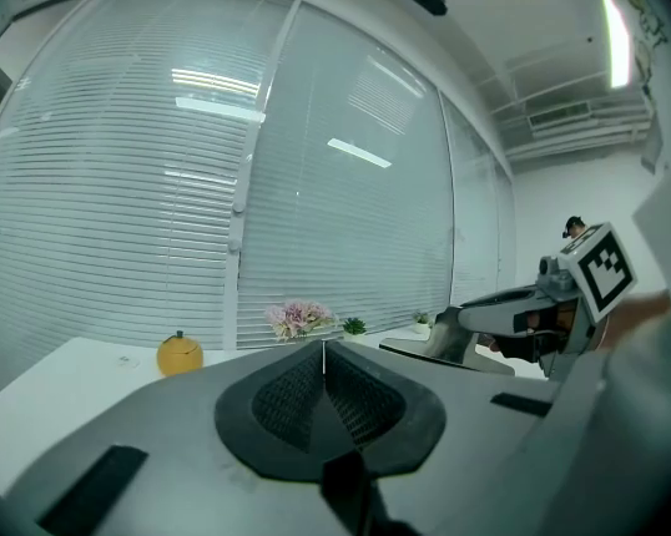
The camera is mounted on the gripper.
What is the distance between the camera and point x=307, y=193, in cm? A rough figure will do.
53

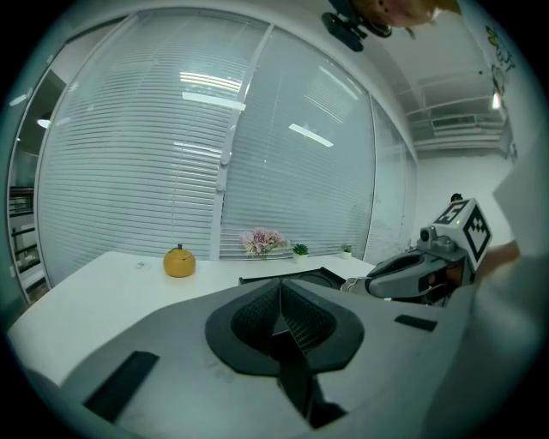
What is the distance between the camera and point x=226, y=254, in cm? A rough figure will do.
48

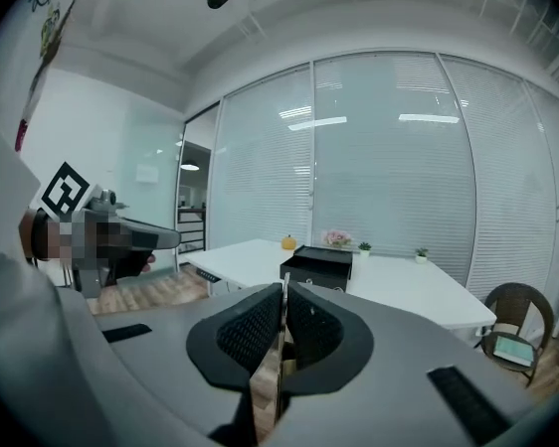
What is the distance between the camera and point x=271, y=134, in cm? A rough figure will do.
111

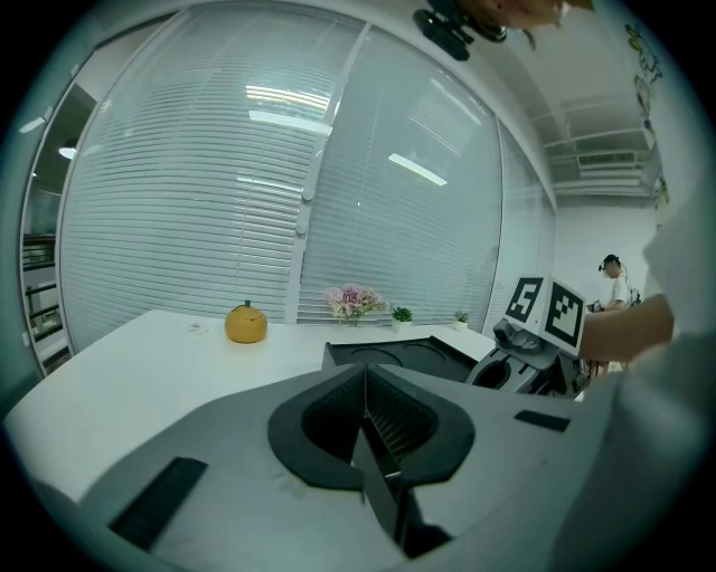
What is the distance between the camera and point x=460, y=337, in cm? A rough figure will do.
57

